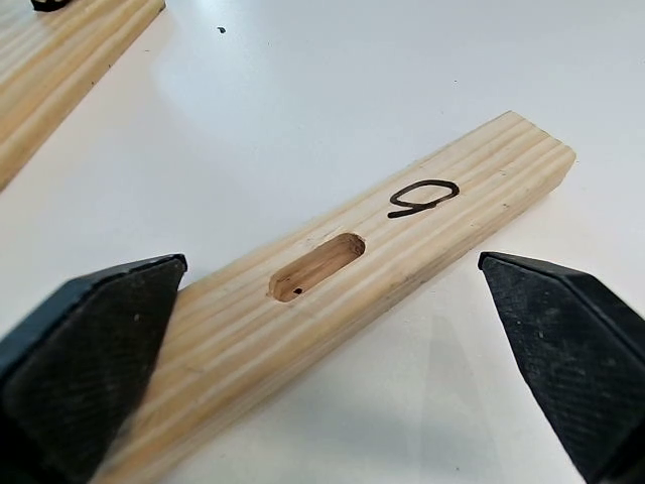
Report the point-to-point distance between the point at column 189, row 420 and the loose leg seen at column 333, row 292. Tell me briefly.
Around 5.1 cm.
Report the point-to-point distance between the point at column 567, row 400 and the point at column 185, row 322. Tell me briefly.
Around 9.7 cm.
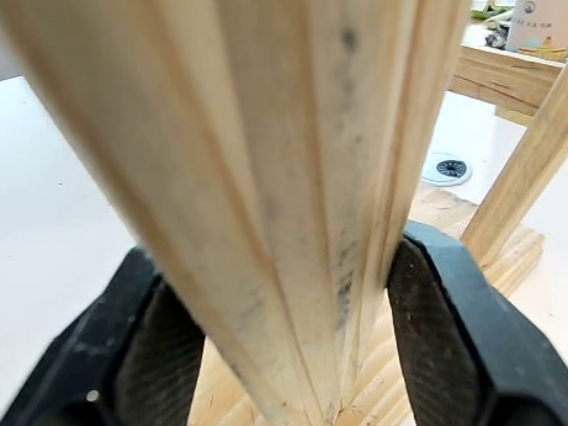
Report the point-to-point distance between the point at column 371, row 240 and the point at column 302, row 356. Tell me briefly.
Around 3.2 cm.
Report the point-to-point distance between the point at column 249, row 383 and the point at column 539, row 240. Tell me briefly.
Around 21.4 cm.
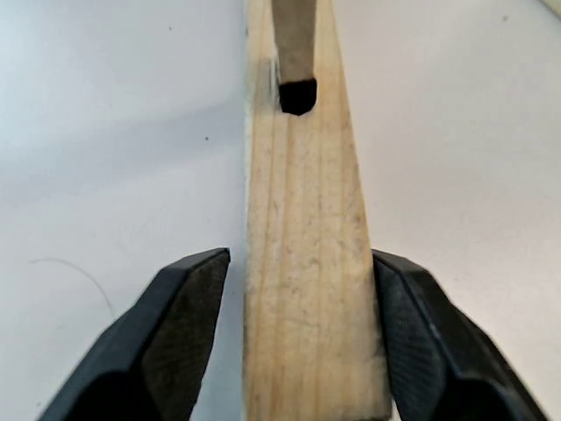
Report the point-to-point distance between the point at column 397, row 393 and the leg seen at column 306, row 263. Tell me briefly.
Around 4.1 cm.
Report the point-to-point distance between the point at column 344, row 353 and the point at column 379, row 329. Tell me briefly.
Around 1.2 cm.
